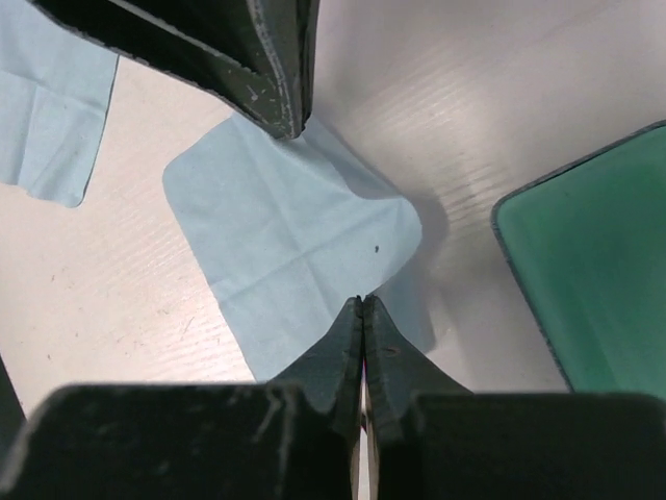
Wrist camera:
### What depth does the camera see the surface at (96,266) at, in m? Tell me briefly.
About 0.257 m from the camera.

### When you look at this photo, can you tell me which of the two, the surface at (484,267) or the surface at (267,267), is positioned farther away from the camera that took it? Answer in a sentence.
My answer is the surface at (267,267).

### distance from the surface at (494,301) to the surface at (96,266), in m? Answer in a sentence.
It comes to 0.212 m.

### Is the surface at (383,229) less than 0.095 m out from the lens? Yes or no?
No

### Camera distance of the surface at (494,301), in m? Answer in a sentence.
It's 0.175 m away.

